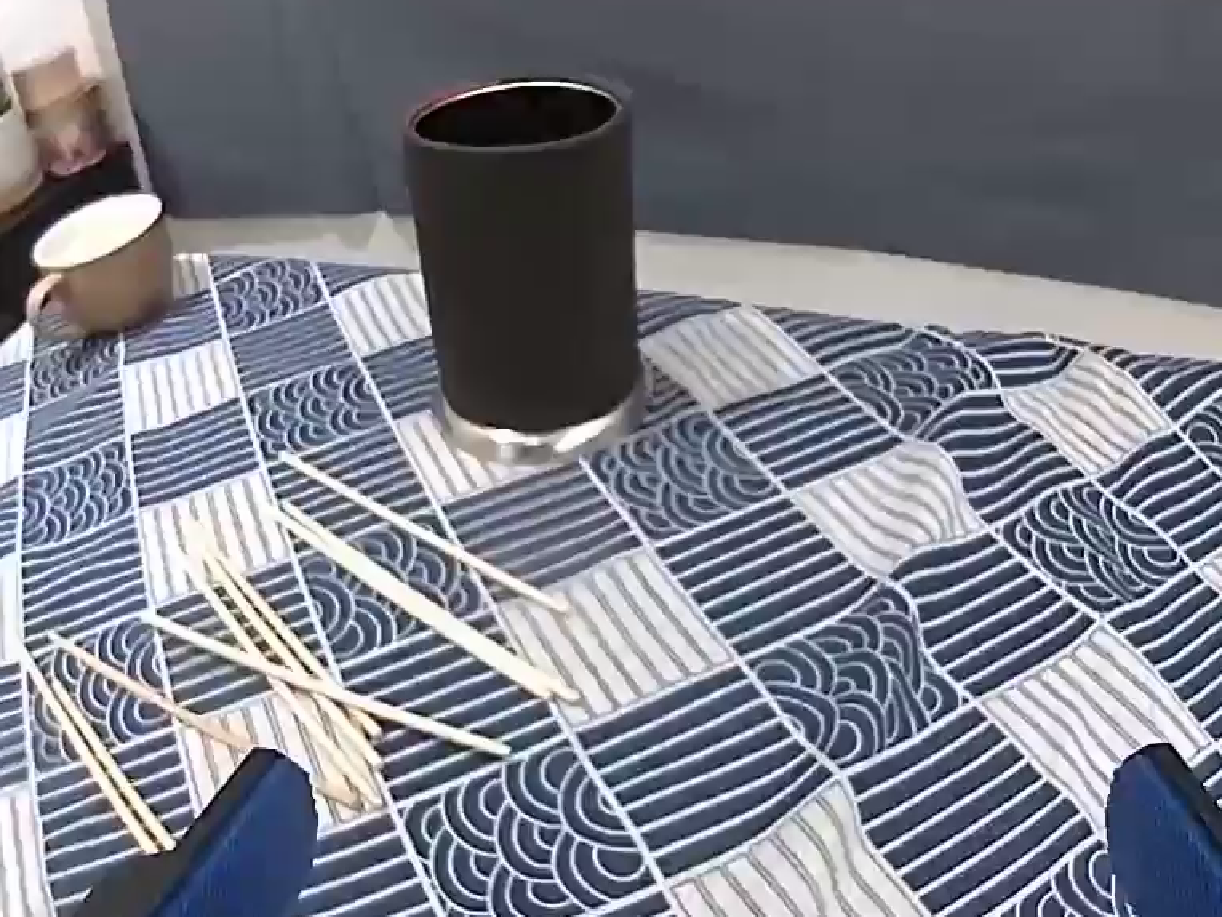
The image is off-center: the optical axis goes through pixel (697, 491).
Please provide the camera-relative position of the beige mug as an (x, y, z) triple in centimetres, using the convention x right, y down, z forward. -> -38.5, -14.2, 55.3
